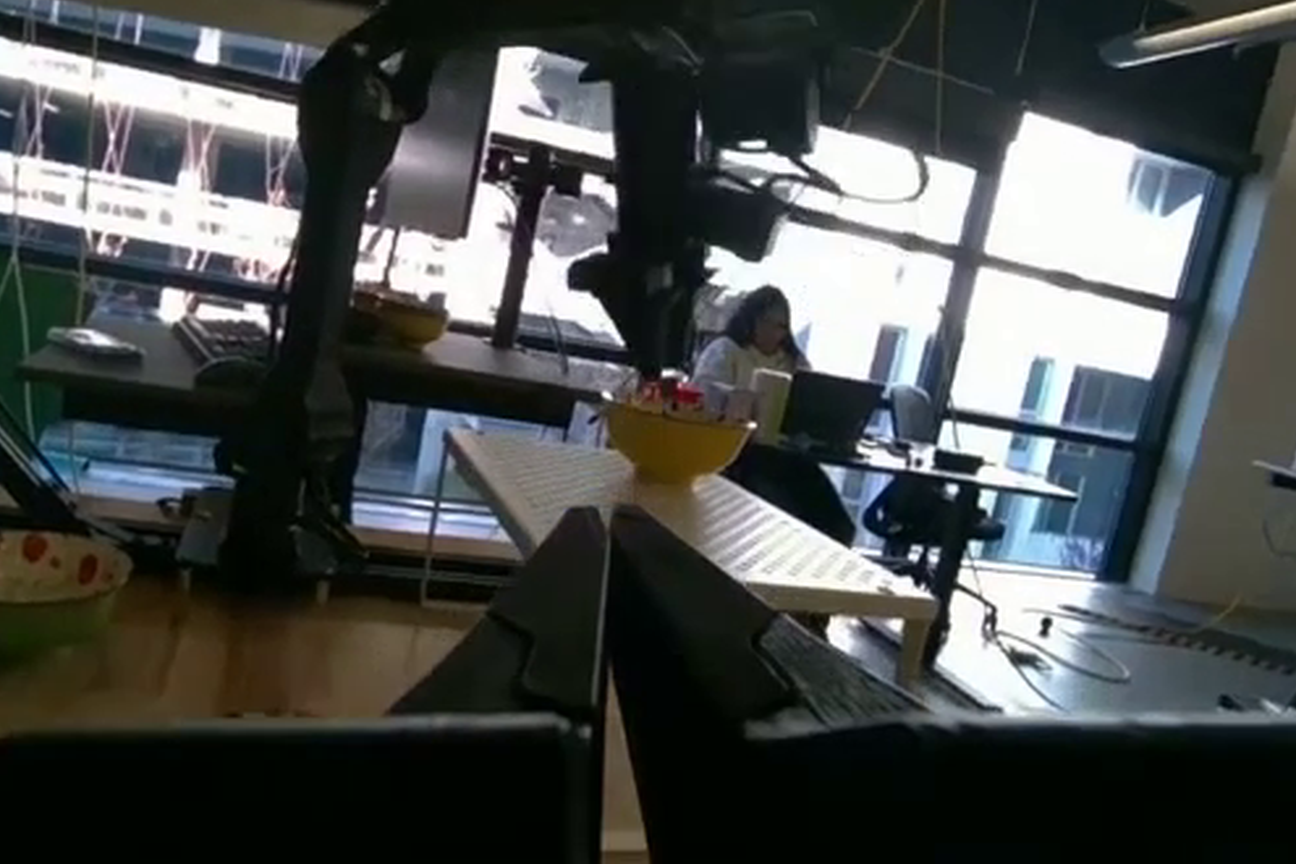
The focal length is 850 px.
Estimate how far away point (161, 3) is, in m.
2.996
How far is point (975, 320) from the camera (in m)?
3.873
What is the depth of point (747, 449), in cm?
254.5
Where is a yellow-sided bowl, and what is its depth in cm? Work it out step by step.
Position in the image: (676, 449)
Edge pixels: (612, 438), (733, 456)
Span in the image = √((733 − 612)² + (456 − 438)²) = 122 px
Physical span ≈ 9.3 cm
Depth = focal length × physical span ÷ span in the image = 850 × 9.3 ÷ 122 = 64.8 cm
